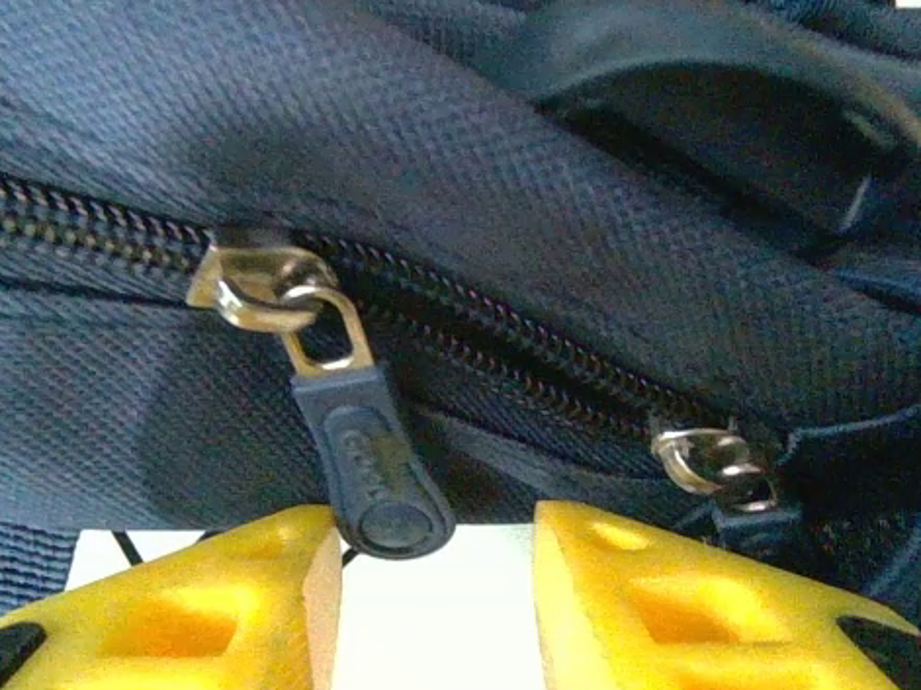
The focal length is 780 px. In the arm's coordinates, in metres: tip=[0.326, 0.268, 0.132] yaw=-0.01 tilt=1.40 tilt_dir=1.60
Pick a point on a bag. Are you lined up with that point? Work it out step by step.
Bag: pixel (182, 77)
Going straight down, the gripper lands at: (433, 543)
Error right in the picture ≈ -0.009 m
Error up in the picture ≈ 0.010 m
Picture right, in the arm's axes = (cos(yaw), sin(yaw)) = (cos(-0.01), sin(-0.01)) = (1.000, -0.010)
Picture up, in the arm's axes = (-sin(yaw), cos(yaw)) = (0.010, 1.000)
Move = error right × picture right + error up × picture up = -0.009 × (1.000, -0.010) + 0.010 × (0.010, 1.000) = (-0.009, 0.010) m
Target = tip + move = (0.326, 0.268) + (-0.009, 0.010) = (0.317, 0.278) m
Length of the move = √((-0.009)² + 0.010²) = 0.013 m
Lined up (within 0.02 m)? 0.013 < 0.02, so yes
